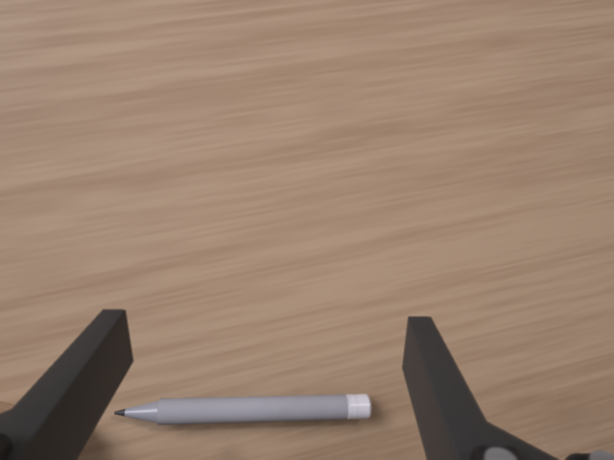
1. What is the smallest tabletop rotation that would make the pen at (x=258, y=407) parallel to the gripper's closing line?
approx. 1 degree
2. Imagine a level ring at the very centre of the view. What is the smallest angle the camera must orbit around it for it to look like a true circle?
approx. 9 degrees
